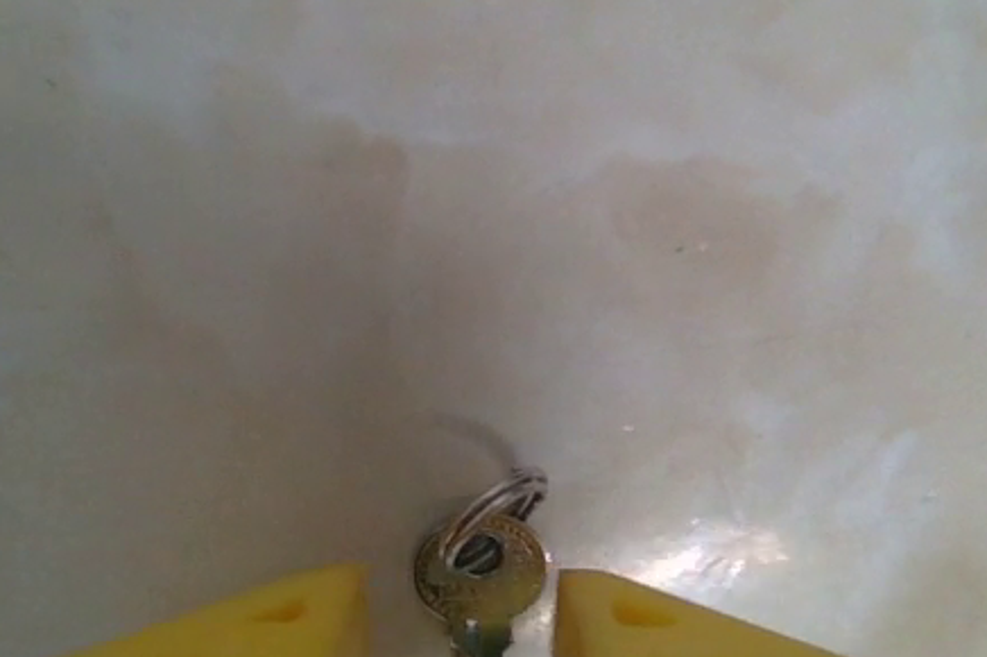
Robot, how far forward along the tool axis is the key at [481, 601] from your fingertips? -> Around 0.3 in.
